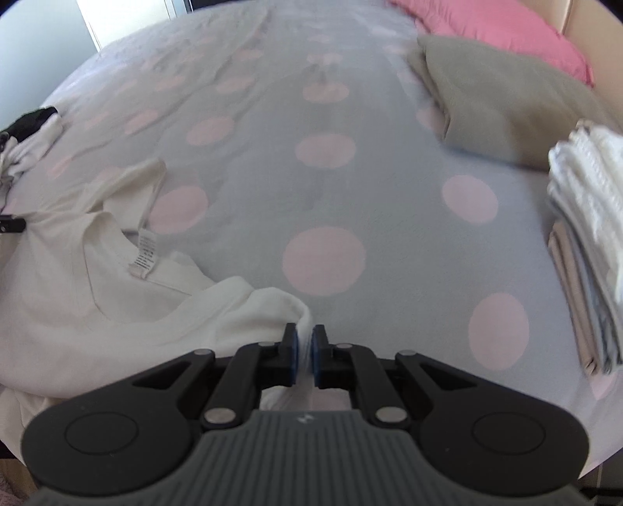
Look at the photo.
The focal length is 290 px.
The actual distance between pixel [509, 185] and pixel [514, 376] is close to two hundred thirty-six millimetres.
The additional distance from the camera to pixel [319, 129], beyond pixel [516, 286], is one hundred twenty-one millimetres.
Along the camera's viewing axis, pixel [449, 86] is three hundred twenty millimetres out.
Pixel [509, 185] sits three hundred millimetres from the camera.
